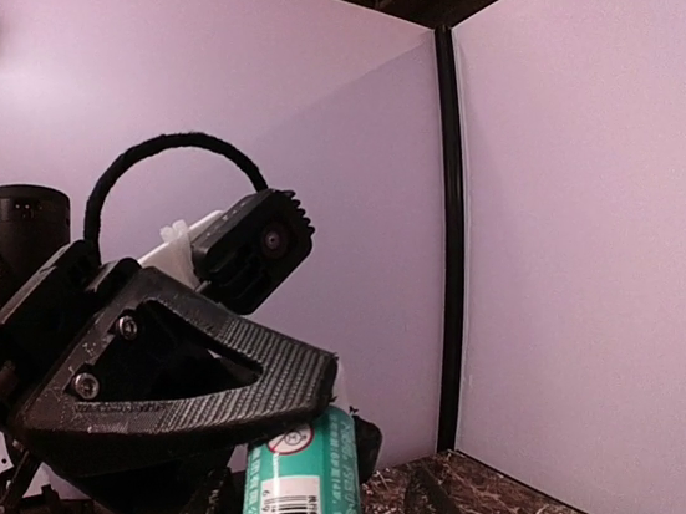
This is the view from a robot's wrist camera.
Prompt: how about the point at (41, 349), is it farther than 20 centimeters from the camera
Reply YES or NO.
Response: NO.

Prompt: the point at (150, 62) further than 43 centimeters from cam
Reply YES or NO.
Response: YES.

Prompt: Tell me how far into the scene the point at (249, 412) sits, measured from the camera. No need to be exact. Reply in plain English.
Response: It's about 8 centimeters away.

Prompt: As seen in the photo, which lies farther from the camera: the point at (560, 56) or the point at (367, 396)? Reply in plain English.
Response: The point at (367, 396) is the farther one.

